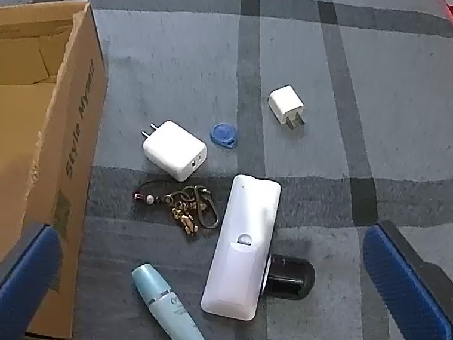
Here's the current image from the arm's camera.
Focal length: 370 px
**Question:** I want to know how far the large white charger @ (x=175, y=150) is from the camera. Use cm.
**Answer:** It's 35.2 cm away.

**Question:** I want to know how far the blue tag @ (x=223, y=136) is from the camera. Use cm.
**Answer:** It's 38.2 cm away.

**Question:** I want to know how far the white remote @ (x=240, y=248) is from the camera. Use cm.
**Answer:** It's 30.4 cm away.

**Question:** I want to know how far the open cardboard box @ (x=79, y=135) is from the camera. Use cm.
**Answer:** It's 31.3 cm away.

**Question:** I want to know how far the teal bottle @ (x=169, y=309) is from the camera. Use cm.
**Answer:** It's 26.5 cm away.

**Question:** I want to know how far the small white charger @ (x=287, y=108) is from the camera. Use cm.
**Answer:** It's 38.8 cm away.

